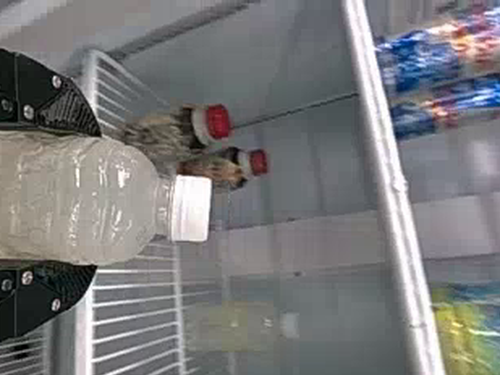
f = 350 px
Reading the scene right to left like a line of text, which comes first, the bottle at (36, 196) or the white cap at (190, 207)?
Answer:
the white cap
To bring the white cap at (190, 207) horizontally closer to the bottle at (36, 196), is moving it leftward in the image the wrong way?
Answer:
no
